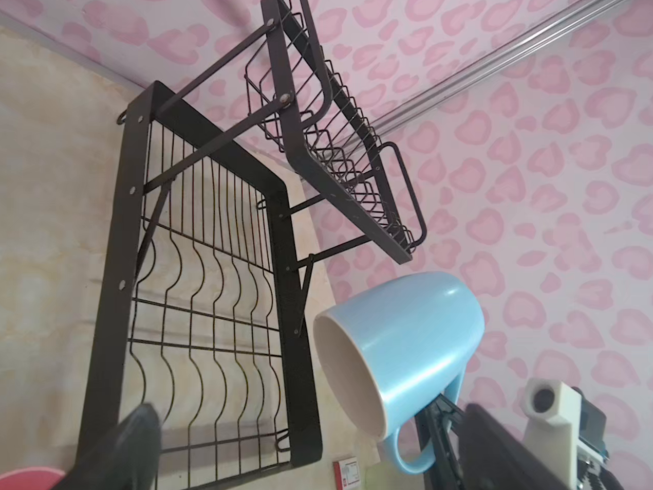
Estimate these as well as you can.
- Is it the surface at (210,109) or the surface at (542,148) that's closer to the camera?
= surface at (210,109)
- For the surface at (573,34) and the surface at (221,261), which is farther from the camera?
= surface at (573,34)
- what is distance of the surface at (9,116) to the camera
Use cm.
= 30.4
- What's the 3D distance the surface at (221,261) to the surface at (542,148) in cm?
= 65.6
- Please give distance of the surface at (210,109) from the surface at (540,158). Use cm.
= 64.9
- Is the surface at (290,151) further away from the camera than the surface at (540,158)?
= No.
